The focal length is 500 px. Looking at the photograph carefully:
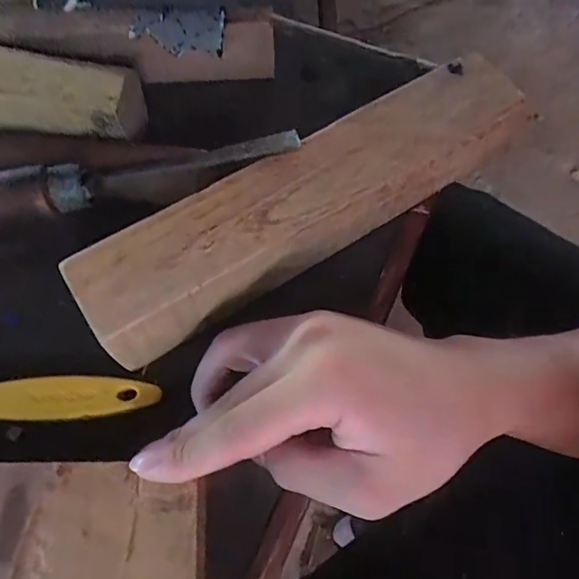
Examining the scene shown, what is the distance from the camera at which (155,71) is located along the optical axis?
30.5 centimetres

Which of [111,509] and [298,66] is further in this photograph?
[298,66]

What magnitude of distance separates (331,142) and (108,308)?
130 mm

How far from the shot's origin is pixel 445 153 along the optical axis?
256mm

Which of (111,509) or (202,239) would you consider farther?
(202,239)

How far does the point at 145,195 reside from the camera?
267mm

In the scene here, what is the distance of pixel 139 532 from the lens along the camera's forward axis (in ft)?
0.652

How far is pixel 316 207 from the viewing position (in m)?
0.233

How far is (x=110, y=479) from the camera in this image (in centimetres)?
20.7

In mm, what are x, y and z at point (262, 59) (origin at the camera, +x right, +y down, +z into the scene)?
(-17, -143, 313)

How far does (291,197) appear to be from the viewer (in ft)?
0.774

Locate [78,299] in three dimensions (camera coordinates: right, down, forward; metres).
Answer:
(-0.091, 0.004, 0.218)

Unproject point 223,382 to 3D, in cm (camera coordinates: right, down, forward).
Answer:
(-3.0, 4.2, 22.5)

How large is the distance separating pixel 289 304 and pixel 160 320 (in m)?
0.078

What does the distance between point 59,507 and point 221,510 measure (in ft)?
0.215

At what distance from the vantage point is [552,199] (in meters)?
1.231

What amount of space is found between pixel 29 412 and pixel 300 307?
0.464ft

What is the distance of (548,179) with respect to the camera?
1203 mm

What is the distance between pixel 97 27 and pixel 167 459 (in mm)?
241

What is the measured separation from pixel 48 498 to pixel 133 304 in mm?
85

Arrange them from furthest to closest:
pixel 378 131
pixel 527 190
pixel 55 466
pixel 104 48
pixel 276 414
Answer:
pixel 527 190 → pixel 104 48 → pixel 378 131 → pixel 55 466 → pixel 276 414

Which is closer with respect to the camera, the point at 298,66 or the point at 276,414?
the point at 276,414

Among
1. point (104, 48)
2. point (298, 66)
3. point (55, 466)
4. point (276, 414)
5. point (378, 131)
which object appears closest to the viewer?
point (276, 414)
